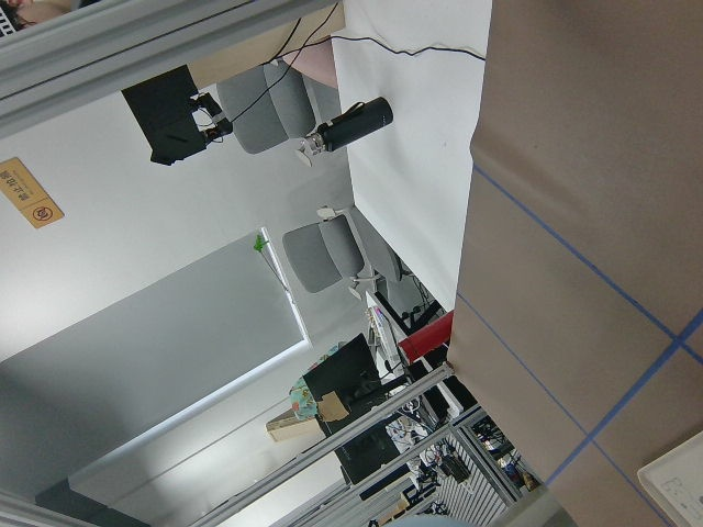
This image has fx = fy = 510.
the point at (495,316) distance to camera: 1.06 m
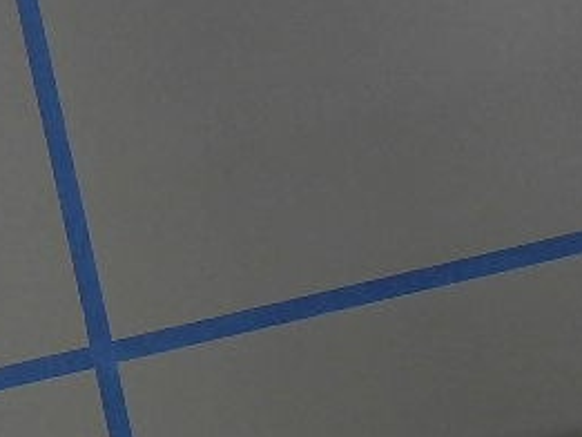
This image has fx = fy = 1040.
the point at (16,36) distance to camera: 0.49 m
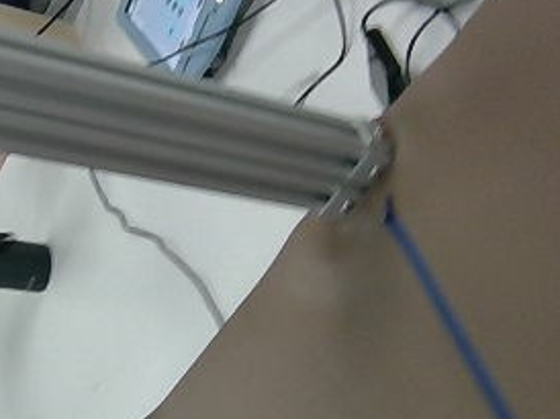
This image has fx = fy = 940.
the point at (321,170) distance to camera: 0.62 m
